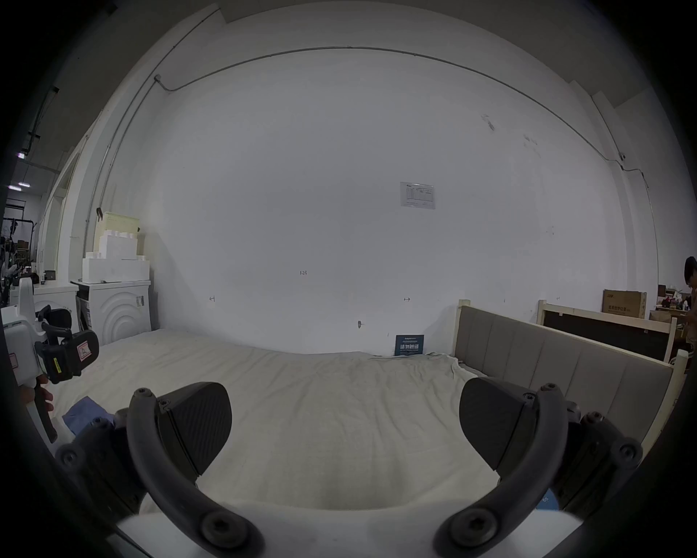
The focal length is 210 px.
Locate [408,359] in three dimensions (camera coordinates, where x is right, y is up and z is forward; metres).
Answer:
(0.327, -0.441, 1.052)

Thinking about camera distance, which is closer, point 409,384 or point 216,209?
point 409,384

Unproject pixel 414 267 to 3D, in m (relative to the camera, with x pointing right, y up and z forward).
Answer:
(0.384, 0.073, 1.177)

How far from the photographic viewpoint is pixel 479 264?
1169mm

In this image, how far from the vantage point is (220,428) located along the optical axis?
64mm

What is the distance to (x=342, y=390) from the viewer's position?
72.8 cm

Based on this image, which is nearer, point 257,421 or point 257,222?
point 257,421

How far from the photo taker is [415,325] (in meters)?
1.182

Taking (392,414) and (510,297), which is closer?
(392,414)

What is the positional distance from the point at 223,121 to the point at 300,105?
68.3cm

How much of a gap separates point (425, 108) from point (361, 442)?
6.427 feet

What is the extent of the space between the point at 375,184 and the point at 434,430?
1.240 metres

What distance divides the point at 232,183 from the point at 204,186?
267mm

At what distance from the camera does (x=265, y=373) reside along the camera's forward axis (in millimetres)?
815

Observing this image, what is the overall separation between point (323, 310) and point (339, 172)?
0.845 meters

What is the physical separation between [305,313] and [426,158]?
49.42 inches

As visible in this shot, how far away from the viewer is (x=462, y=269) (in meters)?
1.172

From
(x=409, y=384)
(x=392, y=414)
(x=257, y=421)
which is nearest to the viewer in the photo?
(x=257, y=421)

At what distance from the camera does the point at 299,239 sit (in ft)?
3.857

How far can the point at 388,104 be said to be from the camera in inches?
45.11

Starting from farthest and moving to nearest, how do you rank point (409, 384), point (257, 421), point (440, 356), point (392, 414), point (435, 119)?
1. point (435, 119)
2. point (440, 356)
3. point (409, 384)
4. point (392, 414)
5. point (257, 421)

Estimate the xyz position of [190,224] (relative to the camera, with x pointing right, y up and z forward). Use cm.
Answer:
(-115.6, 40.3, 118.2)

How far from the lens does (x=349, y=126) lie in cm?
115.5
